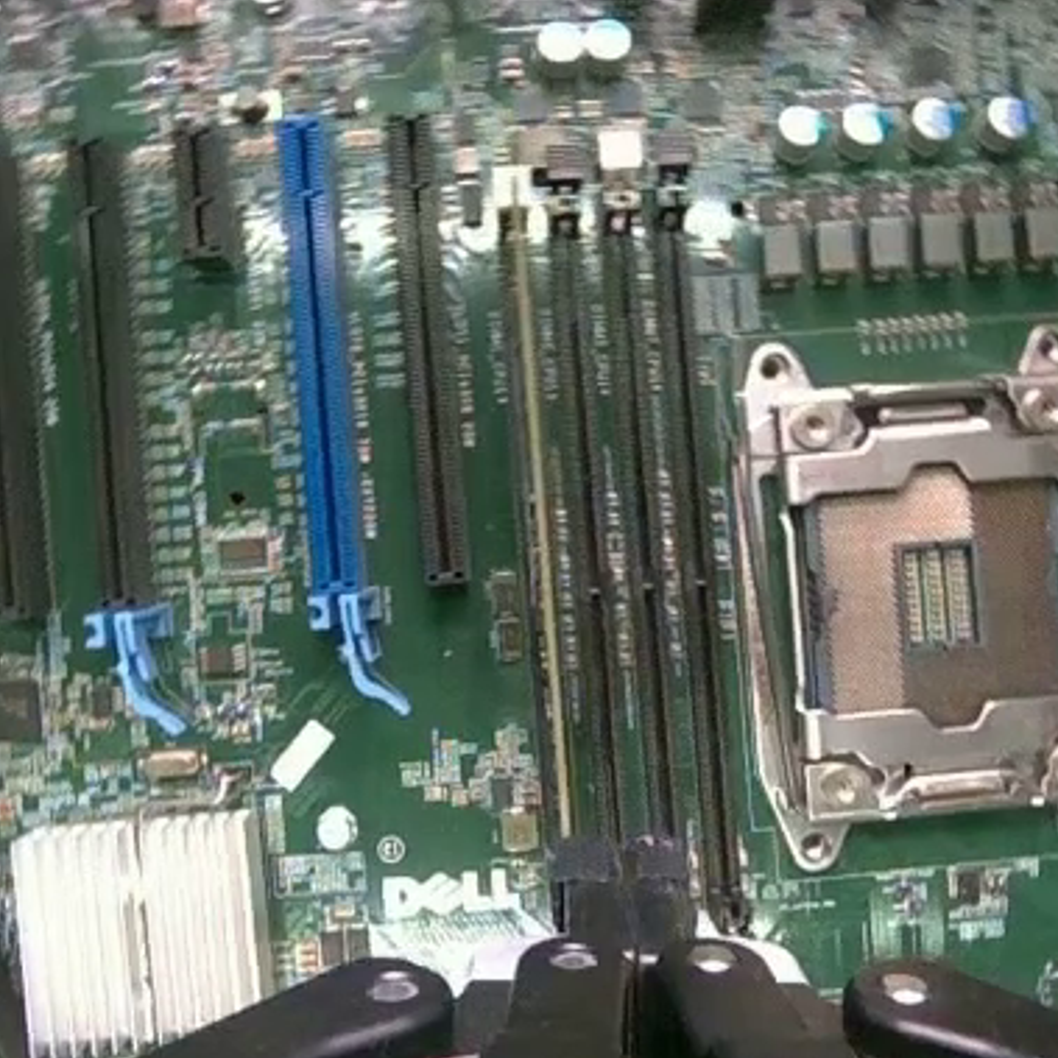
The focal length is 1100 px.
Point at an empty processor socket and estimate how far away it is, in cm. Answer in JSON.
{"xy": [942, 590], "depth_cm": 21.6}
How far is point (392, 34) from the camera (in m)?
0.22
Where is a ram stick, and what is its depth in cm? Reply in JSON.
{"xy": [540, 529], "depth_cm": 21.3}
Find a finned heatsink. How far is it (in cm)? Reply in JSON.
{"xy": [138, 930], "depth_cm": 20.4}
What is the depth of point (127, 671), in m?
0.20
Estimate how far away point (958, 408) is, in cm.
21.4
